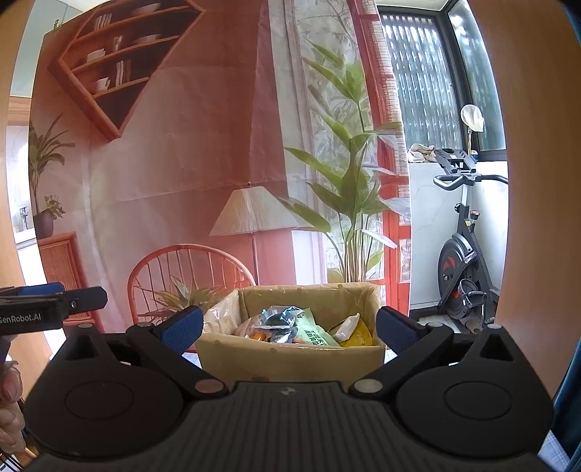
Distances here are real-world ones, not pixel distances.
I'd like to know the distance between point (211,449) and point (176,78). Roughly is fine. About 810 mm.
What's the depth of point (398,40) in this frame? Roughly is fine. Point (398,40) sits about 1565 mm away.
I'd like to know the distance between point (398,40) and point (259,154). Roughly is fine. Close to 1863 mm.
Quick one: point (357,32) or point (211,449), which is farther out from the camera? I think point (357,32).
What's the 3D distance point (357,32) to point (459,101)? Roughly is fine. Approximately 1374 mm.
